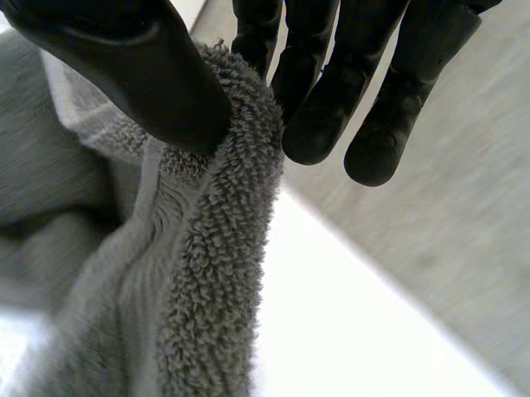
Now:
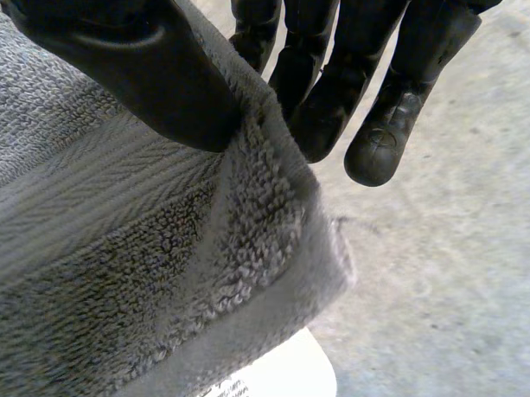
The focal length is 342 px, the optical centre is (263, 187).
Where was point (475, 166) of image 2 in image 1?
out of view
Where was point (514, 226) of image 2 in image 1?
out of view
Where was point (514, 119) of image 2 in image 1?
out of view
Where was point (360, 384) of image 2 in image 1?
out of view
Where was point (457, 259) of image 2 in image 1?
out of view
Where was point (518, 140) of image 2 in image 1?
out of view
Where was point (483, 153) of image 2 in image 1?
out of view
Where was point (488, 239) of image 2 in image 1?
out of view
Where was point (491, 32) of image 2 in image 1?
out of view
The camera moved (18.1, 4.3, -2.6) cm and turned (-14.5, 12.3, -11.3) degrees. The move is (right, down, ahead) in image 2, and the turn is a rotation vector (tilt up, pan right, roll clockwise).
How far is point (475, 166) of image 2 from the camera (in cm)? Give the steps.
Same point in image 1: out of view, so can't triangulate
Depth by eye ≈ 53.6 cm
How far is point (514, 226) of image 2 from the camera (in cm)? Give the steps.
Same point in image 1: out of view, so can't triangulate
Depth by eye ≈ 52.5 cm
